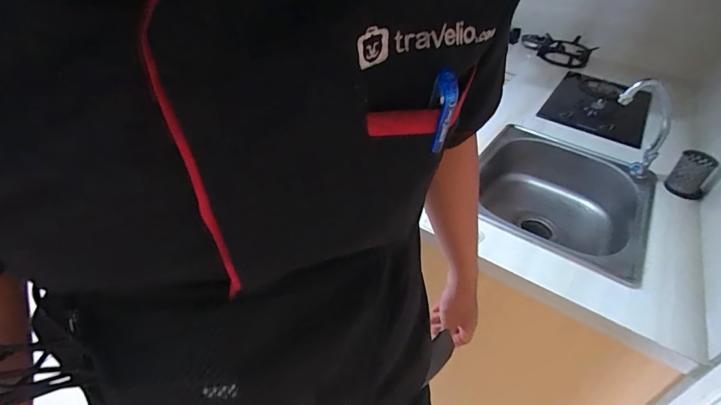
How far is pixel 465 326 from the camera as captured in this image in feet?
2.114

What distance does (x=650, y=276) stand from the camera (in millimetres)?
763

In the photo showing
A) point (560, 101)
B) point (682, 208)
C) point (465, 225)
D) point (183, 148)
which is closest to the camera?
point (183, 148)

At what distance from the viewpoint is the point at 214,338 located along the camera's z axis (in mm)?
264

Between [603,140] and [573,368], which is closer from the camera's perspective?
[573,368]

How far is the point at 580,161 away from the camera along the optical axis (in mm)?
1102

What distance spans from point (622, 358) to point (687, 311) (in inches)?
5.44

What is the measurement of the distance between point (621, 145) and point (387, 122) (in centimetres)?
106.4

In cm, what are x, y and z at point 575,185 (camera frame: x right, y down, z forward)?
(59.9, -4.9, 111.6)

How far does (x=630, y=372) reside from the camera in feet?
2.406

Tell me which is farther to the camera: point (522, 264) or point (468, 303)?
point (522, 264)

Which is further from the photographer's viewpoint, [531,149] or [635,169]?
[531,149]

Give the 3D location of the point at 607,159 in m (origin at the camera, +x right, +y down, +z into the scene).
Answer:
(0.655, -0.114, 1.062)

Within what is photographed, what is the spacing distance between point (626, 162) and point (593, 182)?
0.304 feet

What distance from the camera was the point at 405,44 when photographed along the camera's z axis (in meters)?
0.195

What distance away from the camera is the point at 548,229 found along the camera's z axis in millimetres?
1056

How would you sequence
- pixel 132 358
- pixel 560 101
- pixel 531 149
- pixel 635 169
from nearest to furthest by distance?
pixel 132 358
pixel 635 169
pixel 531 149
pixel 560 101

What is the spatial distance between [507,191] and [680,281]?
1.681ft

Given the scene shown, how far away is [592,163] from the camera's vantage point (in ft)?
3.584

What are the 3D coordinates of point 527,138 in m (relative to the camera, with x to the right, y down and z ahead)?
(0.487, -0.188, 1.170)

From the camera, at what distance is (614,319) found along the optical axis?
2.212 feet

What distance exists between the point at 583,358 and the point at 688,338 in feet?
0.706

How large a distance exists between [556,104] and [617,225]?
59.0cm
